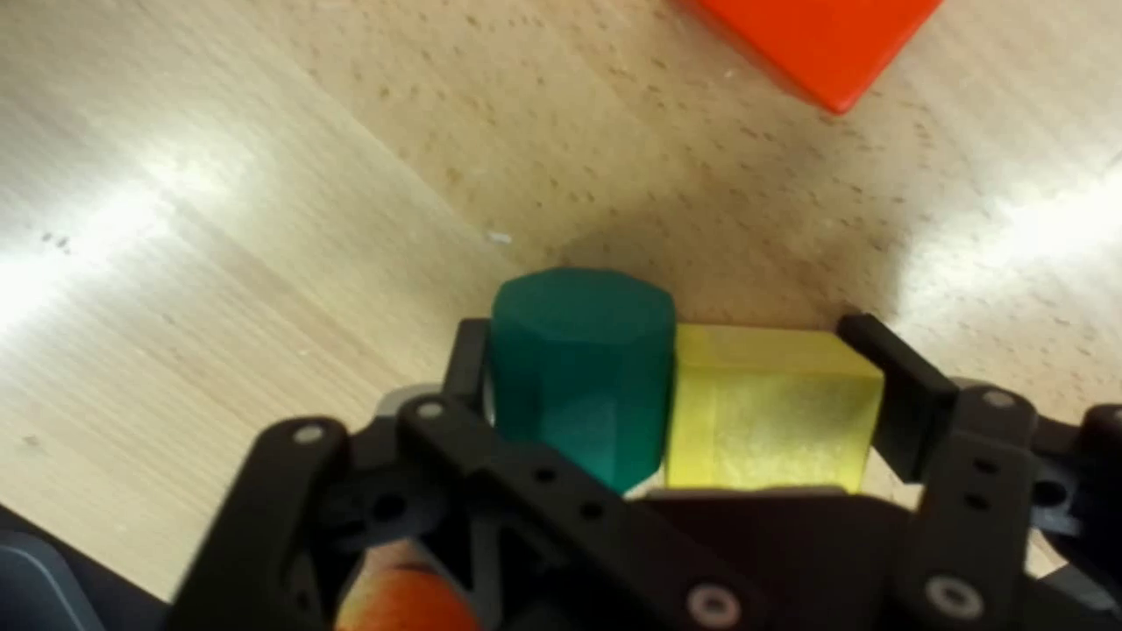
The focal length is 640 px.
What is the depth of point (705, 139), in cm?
14.9
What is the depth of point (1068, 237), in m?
0.150
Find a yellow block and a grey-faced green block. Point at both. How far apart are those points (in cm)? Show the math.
Yellow block: pixel (777, 388), depth: about 13.1 cm
Grey-faced green block: pixel (582, 321), depth: about 13.3 cm
Gap in the image plane: about 4.2 cm
Depth gap = 13.3 - 13.1 = 0.2 cm
Straight-line distance = sqrt(gap in the image plane^2 + depth gap^2) = sqrt(4.2^2 + 0.2^2) = 4.2 cm
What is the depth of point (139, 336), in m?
0.184
